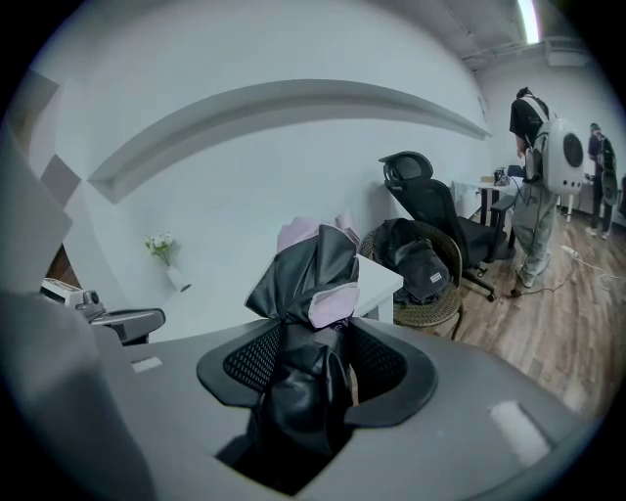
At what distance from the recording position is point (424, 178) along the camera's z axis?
511 millimetres

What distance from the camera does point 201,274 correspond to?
658 mm

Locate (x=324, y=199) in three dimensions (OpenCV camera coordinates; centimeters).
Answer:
(5.8, -27.2, 79.0)

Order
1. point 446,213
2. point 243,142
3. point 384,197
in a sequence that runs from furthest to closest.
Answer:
1. point 384,197
2. point 243,142
3. point 446,213

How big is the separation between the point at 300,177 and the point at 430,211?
2.279 ft

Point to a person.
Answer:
(533, 196)

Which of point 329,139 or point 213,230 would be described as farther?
point 329,139

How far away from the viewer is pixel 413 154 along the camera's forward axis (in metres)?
0.49

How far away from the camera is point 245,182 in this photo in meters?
0.64

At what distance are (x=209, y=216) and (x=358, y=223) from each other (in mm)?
833

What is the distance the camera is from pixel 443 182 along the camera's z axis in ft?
3.74

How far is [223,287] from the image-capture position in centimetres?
53.7

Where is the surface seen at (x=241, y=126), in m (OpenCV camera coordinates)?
(-0.351, -0.589, 0.552)

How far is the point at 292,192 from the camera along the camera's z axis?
2.379 ft

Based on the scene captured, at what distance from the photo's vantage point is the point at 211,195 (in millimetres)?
597

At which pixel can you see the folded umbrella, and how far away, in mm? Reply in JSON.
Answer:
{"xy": [308, 283], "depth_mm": 107}

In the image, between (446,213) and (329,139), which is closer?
(446,213)

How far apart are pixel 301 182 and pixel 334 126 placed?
39.1cm

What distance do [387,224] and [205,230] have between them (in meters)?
0.92
